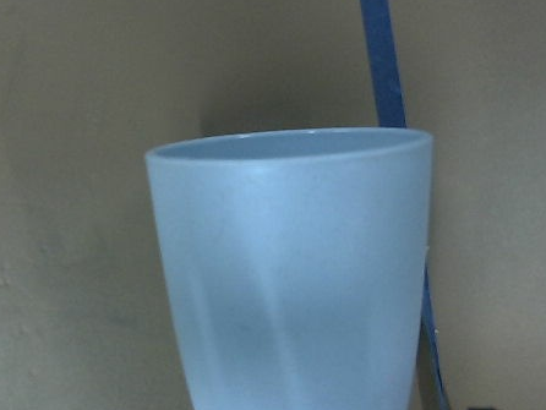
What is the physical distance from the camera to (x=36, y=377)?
7.77 inches

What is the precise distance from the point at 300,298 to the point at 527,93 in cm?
13.5

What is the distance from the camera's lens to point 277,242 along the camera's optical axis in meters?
0.131

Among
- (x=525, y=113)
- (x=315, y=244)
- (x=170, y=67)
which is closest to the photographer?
(x=315, y=244)

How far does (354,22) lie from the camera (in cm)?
20.3

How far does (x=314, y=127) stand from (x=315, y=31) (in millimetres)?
33

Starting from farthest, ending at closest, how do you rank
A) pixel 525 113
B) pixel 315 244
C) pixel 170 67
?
pixel 525 113, pixel 170 67, pixel 315 244

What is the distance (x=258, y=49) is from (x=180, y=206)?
8.2cm

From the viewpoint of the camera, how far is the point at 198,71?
0.196m

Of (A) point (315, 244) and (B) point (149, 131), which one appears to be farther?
(B) point (149, 131)

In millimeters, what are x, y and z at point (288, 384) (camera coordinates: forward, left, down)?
(141, -4, 45)

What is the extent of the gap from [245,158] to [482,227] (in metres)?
0.095

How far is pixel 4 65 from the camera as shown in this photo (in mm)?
185

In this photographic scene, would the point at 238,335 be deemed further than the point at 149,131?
No

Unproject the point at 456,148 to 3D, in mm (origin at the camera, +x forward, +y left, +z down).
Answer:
(214, -67, -21)

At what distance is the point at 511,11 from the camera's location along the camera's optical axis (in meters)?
0.212

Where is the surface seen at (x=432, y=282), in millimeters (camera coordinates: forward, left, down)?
(218, -60, 29)

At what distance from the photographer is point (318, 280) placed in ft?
0.442

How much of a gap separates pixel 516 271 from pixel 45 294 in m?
0.175

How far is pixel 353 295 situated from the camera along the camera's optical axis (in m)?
0.138

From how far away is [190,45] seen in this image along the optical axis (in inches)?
7.67

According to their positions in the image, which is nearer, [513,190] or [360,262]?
[360,262]

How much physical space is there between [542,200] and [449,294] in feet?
0.165
